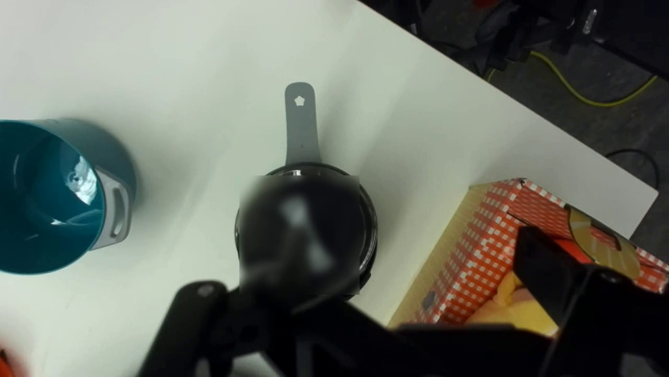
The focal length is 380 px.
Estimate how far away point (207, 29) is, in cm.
33.9
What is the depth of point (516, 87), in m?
1.25
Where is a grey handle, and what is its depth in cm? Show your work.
Position in the image: (303, 151)
Opposite edges: (297, 83), (303, 161)
Span in pixels = √((303 - 297)² + (161 - 83)²) = 78 px
Real span ≈ 6.0 cm
Depth = focal length · real span / span in pixels = 380 · 6.0 / 78 = 29.2 cm
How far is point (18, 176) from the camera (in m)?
0.34
